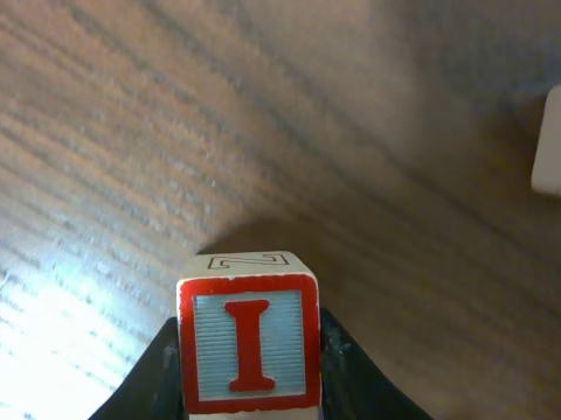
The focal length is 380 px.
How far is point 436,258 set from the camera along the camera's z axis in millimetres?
115

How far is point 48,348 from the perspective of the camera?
4.04 inches

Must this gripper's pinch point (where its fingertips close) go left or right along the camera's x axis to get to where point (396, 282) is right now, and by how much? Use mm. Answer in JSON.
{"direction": "right", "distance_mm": 43}

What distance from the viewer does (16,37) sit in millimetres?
97

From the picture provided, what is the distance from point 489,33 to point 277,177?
0.237 feet

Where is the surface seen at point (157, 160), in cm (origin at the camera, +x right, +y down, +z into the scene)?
(-3.5, -1.4, 10.3)

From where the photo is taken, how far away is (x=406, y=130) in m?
0.11

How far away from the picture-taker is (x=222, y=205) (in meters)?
0.11

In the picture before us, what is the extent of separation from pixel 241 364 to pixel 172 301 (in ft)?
0.13

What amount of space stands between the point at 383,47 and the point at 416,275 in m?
0.07

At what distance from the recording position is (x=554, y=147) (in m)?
0.11

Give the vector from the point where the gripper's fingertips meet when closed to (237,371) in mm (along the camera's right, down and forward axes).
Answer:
(2, -2, -19)

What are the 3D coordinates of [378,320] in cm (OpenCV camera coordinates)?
(2.8, 3.2, 11.4)

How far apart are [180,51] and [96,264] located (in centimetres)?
6.4

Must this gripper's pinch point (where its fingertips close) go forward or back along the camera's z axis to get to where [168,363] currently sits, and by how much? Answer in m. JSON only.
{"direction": "back", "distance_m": 0.026}

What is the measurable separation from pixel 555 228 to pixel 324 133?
0.07 metres

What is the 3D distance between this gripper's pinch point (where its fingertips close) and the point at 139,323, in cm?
3.2

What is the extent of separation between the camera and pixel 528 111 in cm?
11.5

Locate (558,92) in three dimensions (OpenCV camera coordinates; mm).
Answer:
(76, -32, 112)

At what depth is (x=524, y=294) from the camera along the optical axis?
11.8 cm

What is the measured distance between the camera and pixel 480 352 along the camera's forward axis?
0.12 metres

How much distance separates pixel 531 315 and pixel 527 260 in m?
0.02
